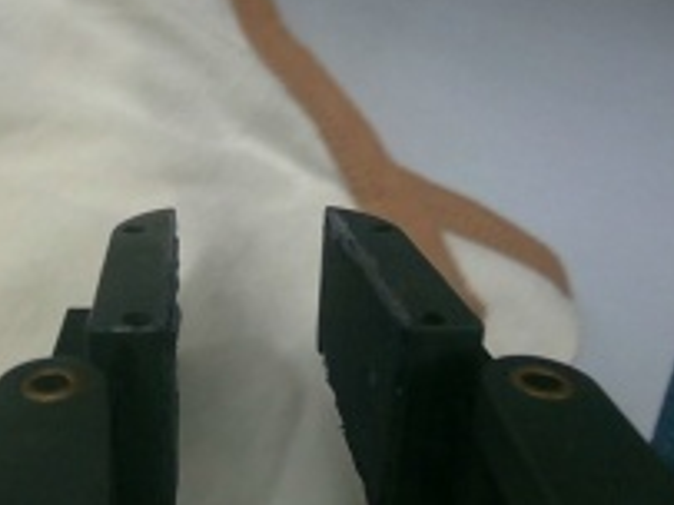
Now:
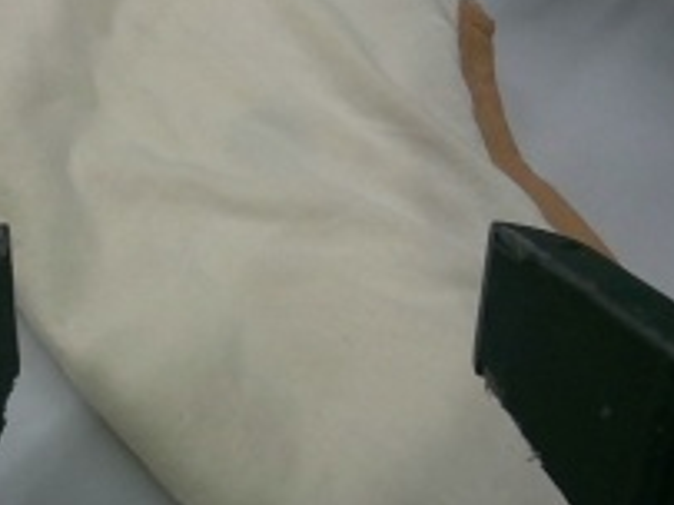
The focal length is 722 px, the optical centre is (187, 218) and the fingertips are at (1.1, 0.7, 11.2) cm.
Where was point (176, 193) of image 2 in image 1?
out of view
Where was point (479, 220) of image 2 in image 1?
[207, 104]
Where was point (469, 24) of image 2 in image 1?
out of view
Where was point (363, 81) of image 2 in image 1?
out of view
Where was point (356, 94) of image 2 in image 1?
out of view
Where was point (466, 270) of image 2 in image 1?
[183, 167]
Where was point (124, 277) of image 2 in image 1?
out of view
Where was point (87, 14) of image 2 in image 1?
out of view
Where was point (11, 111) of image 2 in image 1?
out of view
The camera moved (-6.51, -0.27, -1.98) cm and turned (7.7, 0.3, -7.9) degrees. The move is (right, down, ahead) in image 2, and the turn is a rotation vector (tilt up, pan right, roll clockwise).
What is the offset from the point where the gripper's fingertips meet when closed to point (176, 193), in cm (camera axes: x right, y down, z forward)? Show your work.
Match in image 1: out of view, so can't triangulate
Depth ≈ 16.9 cm
Right of the camera = (x - centre x) · depth / focal length = (176 - 187) · 16.9 / 722 = -0.3 cm
Down from the camera = (y - centre y) · depth / focal length = (193 - 218) · 16.9 / 722 = -0.6 cm
From the fingertips = (right, down, depth) - fingertips = (-0.3, -0.6, 16.9) - (1.1, 0.7, 11.2) = (-1.4, -1.3, 5.7) cm
Would closing now pinch that exact spot? no
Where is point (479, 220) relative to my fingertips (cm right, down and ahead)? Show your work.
Match in image 1: (207, 104)
Lens distortion: small
With the camera's turn undone = (207, 104) rotated by (-7.7, -0.3, 7.9) degrees = (212, 205)
Shift in x = 212 - 479 = -267 px
Pixels from centre = 212 - 187 = 25 px
Depth = (focal length · move right - pixels from centre · move ahead) / shift = (722 · (-6.51) - 25 · (-1.98)) / (-267) = (-4700.22 - (-49.5)) / (-267) = -4650.72 / (-267) = 17.4 cm
Right of the camera = (x - centre x) · depth / focal length = (479 - 187) · 17.4 / 722 = 7.0 cm
Down from the camera = (y - centre y) · depth / focal length = (220 - 218) · 17.4 / 722 = 0.0 cm
From the fingertips = (right, down, depth) - fingertips = (7.0, 0.0, 17.4) - (1.1, 0.7, 11.2) = (5.9, -0.7, 6.2) cm
Would closing now pinch that exact spot? no
